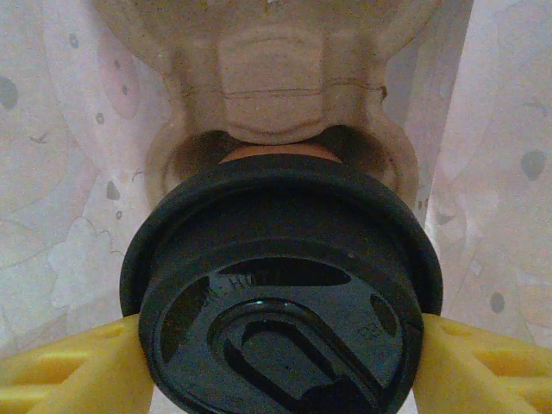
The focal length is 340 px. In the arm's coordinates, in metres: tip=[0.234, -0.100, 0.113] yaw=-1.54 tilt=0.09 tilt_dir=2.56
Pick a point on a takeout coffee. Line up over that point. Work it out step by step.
Takeout coffee: at (280, 284)
Where the gripper would land: (282, 332)
Gap right in the image ≈ 0.000 m
Gap up in the image ≈ 0.028 m
Image right, in the arm's axes = (cos(yaw), sin(yaw)) = (cos(-1.54), sin(-1.54)) = (0.031, -1.000)
Image up, in the arm's axes = (-sin(yaw), cos(yaw)) = (1.000, 0.031)
Move = gap right × image right + gap up × image up = 0.000 × (0.031, -1.000) + 0.028 × (1.000, 0.031) = (0.028, 0.001) m
Target = tip + move = (0.234, -0.100) + (0.028, 0.001) = (0.262, -0.099) m
Distance to move = √(0.028² + 0.001²) = 0.028 m
Lined up before the move (within 0.02 m)? 0.028 ≥ 0.02, so no
